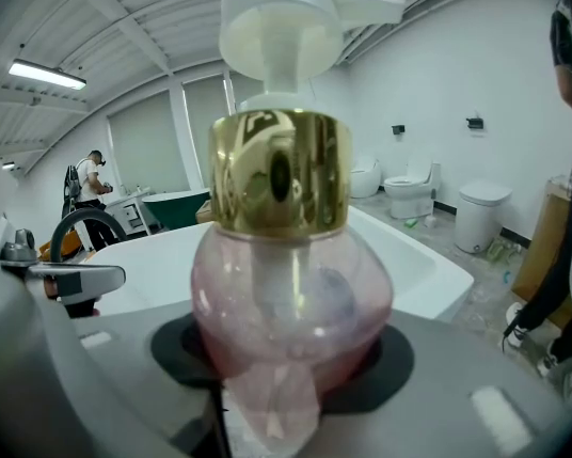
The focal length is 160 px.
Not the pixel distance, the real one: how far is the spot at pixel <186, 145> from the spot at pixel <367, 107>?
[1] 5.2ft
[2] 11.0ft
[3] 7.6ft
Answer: 2
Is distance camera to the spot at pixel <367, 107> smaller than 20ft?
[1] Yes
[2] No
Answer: 1
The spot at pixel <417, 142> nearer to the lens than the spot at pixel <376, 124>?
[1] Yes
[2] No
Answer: 1
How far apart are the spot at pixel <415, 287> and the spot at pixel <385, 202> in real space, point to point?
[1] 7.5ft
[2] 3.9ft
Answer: 1
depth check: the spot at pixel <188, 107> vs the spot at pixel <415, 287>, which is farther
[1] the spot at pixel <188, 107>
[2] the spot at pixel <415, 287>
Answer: 1
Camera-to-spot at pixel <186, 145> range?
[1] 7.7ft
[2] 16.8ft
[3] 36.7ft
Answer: 1
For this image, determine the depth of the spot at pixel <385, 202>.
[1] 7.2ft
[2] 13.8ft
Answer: 1
